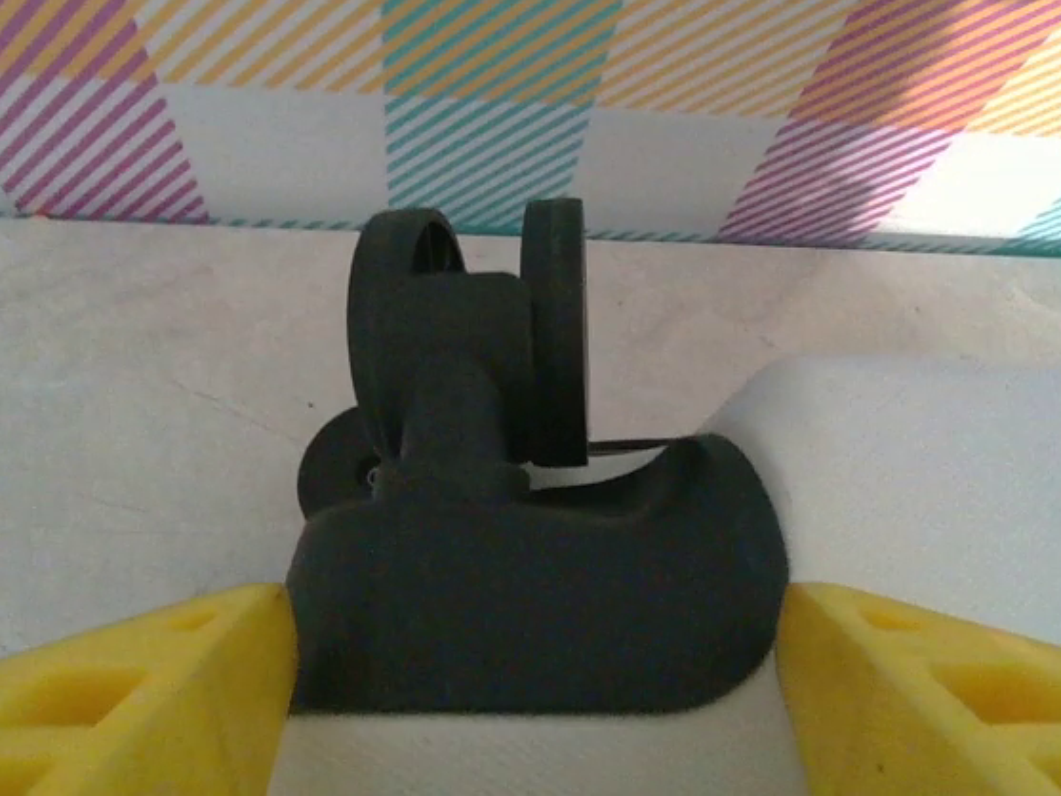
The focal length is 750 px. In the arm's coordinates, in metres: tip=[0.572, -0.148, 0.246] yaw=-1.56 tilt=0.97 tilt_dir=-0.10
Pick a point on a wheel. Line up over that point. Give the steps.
Wheel: pixel (484, 358)
Going straight down, the gripper lands at: (536, 624)
Error right in the image: about -0.005 m
Error up in the image: about 0.047 m
Image right, in the arm's axes = (cos(yaw), sin(yaw)) = (cos(-1.56), sin(-1.56)) = (0.011, -1.000)
Image up, in the arm's axes = (-sin(yaw), cos(yaw)) = (1.000, 0.011)
Move = error right * image right + error up * image up = -0.005 * (0.011, -1.000) + 0.047 * (1.000, 0.011) = (0.047, 0.006) m
New position = tip + move = (0.572, -0.148) + (0.047, 0.006) = (0.619, -0.142) m
Length of the move = sqrt(0.047^2 + 0.006^2) = 0.047 m
Lined up before moving (within 0.02 m)? 0.047 >= 0.02, so no
